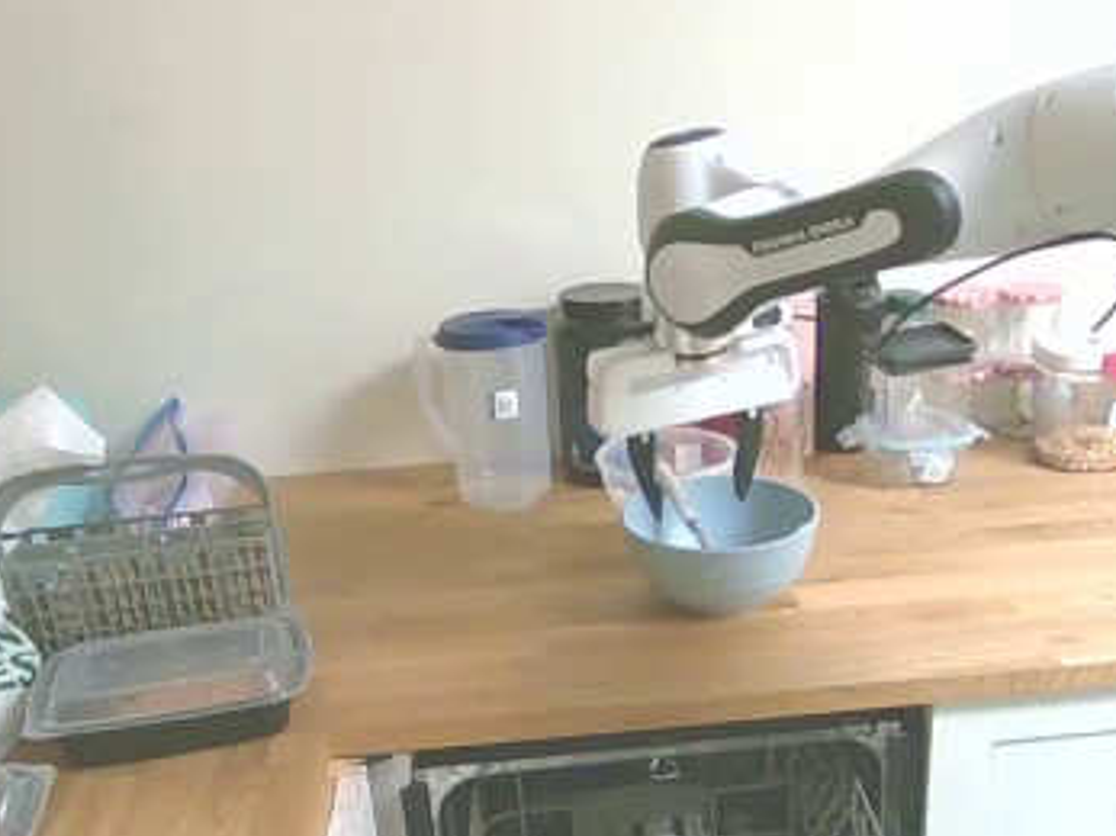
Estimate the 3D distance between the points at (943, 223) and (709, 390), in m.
0.348
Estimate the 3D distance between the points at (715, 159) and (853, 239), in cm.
20.4
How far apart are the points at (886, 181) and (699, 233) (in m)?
0.150
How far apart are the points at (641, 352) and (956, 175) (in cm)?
35.7
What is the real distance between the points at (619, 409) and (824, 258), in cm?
29.2
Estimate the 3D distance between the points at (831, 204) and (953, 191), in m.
0.082
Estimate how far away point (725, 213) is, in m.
0.965
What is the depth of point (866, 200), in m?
0.856
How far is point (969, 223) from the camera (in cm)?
84.3
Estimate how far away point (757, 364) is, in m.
1.166
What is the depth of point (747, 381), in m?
1.166
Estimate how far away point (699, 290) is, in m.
0.951
